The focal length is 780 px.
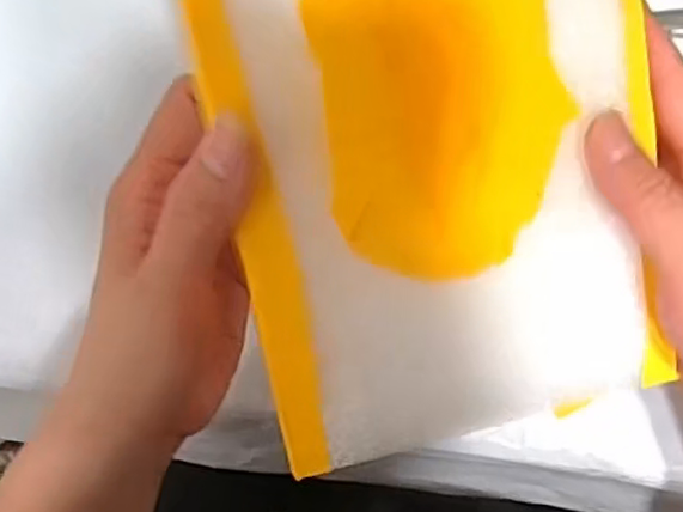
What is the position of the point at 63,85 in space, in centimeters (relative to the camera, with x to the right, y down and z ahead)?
(-14.3, -8.8, 44.0)

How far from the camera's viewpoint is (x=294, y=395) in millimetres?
252

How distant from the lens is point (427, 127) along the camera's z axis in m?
0.249

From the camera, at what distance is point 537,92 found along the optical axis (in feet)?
0.817

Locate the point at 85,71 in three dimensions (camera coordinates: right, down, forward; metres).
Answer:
(-0.133, -0.097, 0.443)

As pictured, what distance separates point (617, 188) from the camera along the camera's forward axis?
24.4 centimetres

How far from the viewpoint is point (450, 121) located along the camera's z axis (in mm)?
249

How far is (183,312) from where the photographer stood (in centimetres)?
24.9

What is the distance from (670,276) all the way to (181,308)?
15.4 centimetres

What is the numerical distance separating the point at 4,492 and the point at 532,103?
0.737 feet

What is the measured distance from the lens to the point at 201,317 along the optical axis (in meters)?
0.255

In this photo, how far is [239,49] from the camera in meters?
0.234

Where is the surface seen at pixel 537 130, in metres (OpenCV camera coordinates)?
(0.064, -0.040, 0.250)

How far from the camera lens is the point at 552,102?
0.820 ft

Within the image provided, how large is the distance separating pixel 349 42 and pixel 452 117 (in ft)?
0.129

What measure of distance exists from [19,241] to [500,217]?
0.279 meters

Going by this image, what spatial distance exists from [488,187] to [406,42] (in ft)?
0.170
